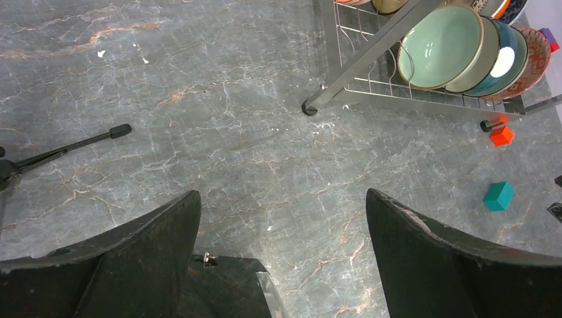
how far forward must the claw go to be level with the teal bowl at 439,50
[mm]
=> 315 mm
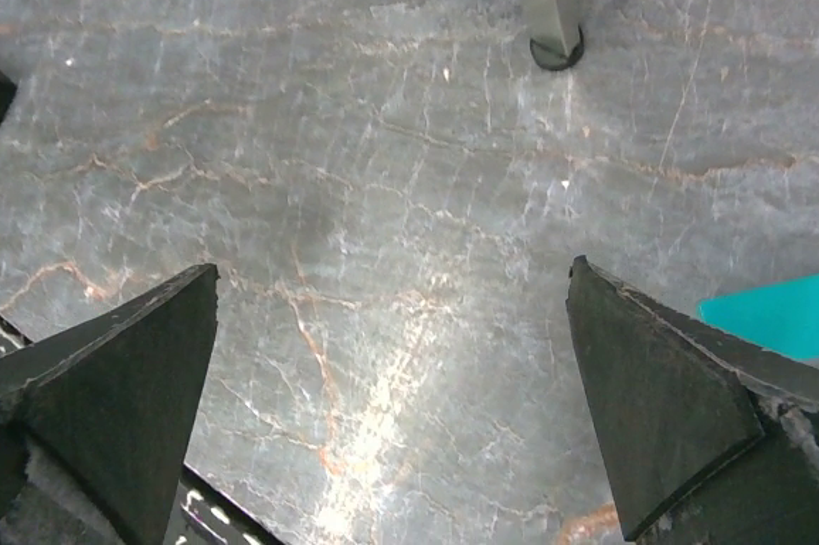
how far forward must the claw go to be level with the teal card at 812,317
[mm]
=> 13 mm
